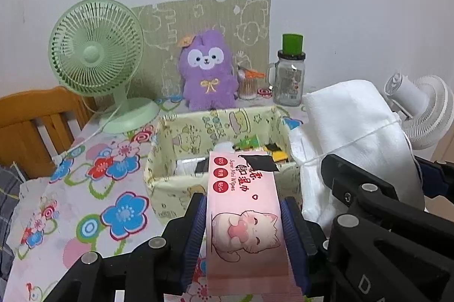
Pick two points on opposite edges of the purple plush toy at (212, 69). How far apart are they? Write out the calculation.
Actual span ~ 13.0 cm
Edge pixels: (181, 76), (231, 66)
Apparent span = sqrt((231 - 181)**2 + (76 - 66)**2) = 51 px
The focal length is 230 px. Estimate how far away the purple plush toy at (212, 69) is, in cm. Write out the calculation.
Distance from the camera = focal length * actual span / apparent span = 230 * 13.0 / 51 = 58.6 cm
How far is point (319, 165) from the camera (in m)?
0.132
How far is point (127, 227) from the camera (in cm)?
29.7
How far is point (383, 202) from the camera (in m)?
0.071
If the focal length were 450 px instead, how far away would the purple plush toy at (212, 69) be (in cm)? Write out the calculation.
Distance from the camera = focal length * actual span / apparent span = 450 * 13.0 / 51 = 114.7 cm
